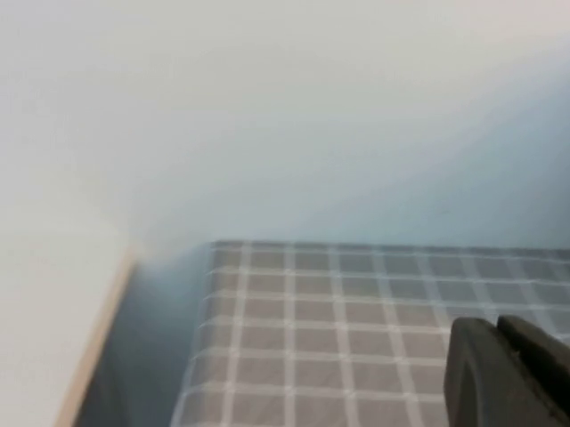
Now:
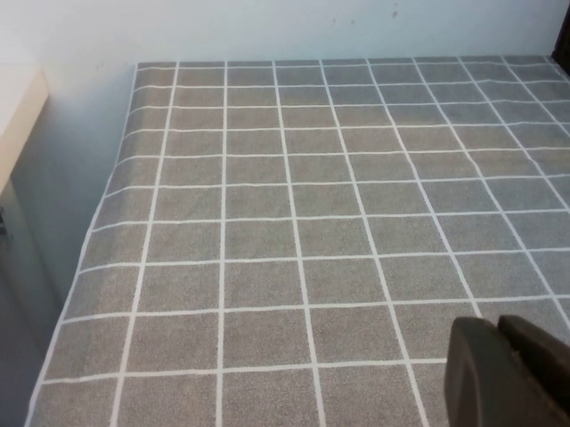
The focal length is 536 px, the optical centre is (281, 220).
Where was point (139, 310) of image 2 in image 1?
out of view
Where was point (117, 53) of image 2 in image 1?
[196, 234]
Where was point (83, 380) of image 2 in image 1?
out of view
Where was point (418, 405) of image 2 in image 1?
out of view
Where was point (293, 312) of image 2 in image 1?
out of view
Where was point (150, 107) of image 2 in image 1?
[221, 294]
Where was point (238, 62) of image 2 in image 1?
[300, 245]
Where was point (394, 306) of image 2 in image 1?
out of view
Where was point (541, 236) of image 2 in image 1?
out of view
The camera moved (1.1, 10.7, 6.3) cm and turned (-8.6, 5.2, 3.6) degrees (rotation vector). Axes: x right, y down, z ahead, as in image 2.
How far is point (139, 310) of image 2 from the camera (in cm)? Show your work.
Match in image 1: out of view, so can't triangulate
Estimated depth ≈ 32.2 cm
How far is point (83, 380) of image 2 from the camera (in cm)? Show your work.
Match in image 1: out of view, so can't triangulate
Estimated depth ≈ 28.4 cm
